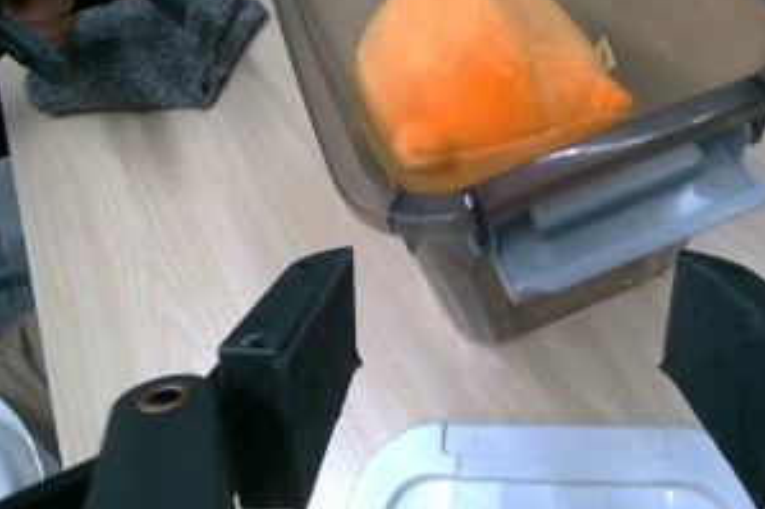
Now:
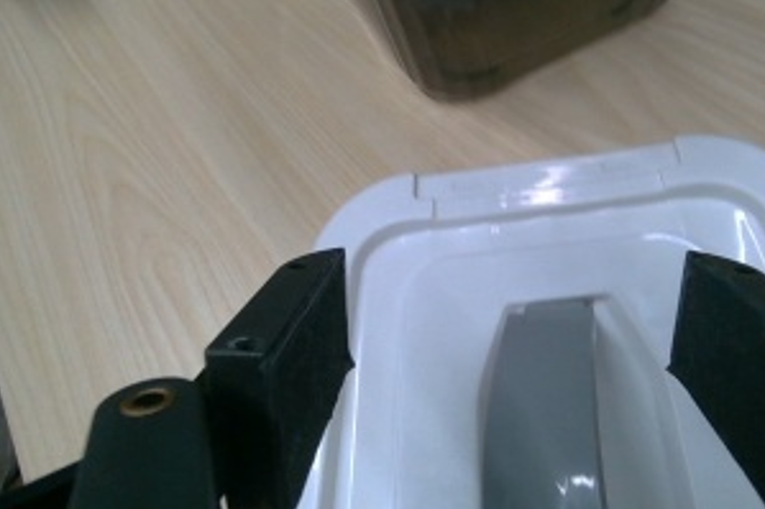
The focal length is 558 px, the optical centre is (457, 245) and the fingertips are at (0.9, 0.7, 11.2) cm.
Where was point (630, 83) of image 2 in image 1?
[636, 344]
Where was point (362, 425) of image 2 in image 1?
out of view
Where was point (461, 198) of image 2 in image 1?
[482, 455]
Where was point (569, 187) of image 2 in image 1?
[574, 460]
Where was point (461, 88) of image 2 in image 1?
[490, 326]
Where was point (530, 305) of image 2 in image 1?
out of view
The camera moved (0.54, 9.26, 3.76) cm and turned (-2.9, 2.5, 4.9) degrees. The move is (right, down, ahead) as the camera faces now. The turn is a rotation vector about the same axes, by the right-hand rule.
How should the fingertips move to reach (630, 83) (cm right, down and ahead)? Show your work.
In image 1: (636, 344)
Lens distortion: small
With the camera's turn undone = (636, 344) rotated by (2.9, -2.5, -4.9) degrees = (615, 300)
Parallax in y = 300 - 83 = 217 px
Pixels from centre = 300 - 245 = 55 px
Depth = (focal length · move down - pixels from centre · move ahead) / parallax = (558 · 9.26 - 55 · 3.76) / 217 = (5167.08 - 206.8) / 217 = 4960.28 / 217 = 22.9 cm
Right of the camera = (x - centre x) · depth / focal length = (630 - 457) · 22.9 / 558 = 7.1 cm
Down from the camera = (y - centre y) · depth / focal length = (83 - 245) · 22.9 / 558 = -6.6 cm
Offset = (right, down, depth) - fingertips = (7.1, -6.6, 22.9) - (0.9, 0.7, 11.2) = (6.2, -7.3, 11.7) cm
Is that point where the fingertips would close? no
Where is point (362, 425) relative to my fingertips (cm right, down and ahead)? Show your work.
In image 1: out of view, so can't triangulate
Depth ≈ 16.9 cm
Right of the camera = (x - centre x) · depth / focal length = (362 - 457) · 16.9 / 558 = -2.9 cm
Down from the camera = (y - centre y) · depth / focal length = (425 - 245) · 16.9 / 558 = 5.5 cm
Offset = (right, down, depth) - fingertips = (-2.9, 5.5, 16.9) - (0.9, 0.7, 11.2) = (-3.8, 4.8, 5.7) cm
Is that point where the fingertips would close? no
